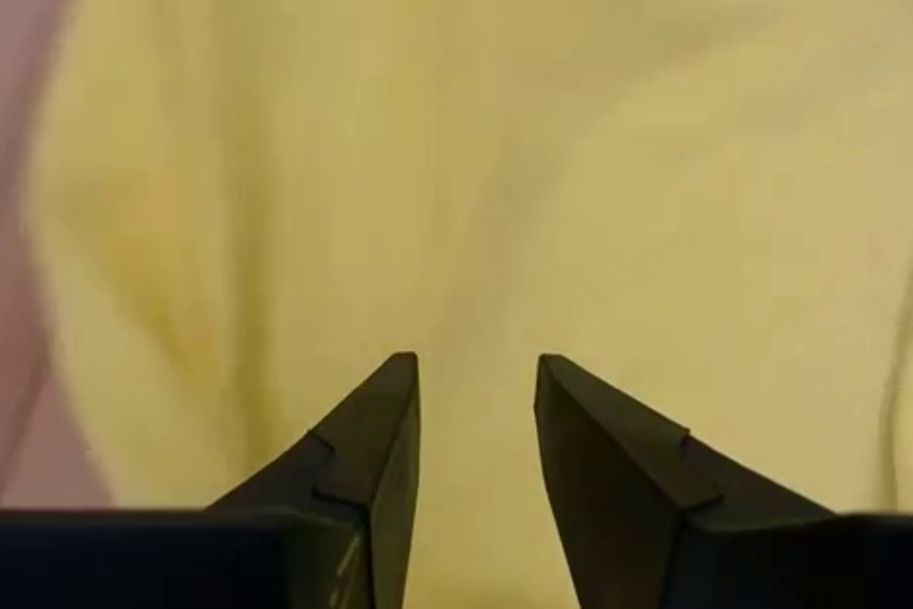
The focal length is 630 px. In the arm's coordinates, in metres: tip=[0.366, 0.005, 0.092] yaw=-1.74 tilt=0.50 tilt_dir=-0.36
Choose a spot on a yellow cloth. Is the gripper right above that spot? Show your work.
Yellow cloth: pixel (478, 143)
Where the gripper would land: (437, 378)
Offset right in the image ~ 0.014 m
Offset up in the image ~ 0.077 m
Image right, in the arm's axes = (cos(yaw), sin(yaw)) = (cos(-1.74), sin(-1.74)) = (-0.168, -0.986)
Image up, in the arm's axes = (-sin(yaw), cos(yaw)) = (0.986, -0.168)
Move = offset right * image right + offset up * image up = 0.014 * (-0.168, -0.986) + 0.077 * (0.986, -0.168) = (0.074, -0.027) m
Goal = tip + move = (0.366, 0.005) + (0.074, -0.027) = (0.440, -0.022) m
Length of the move = sqrt(0.074**2 + (-0.027)**2) = 0.079 m
Lined up (within 0.02 m)? 0.079 >= 0.02, so no
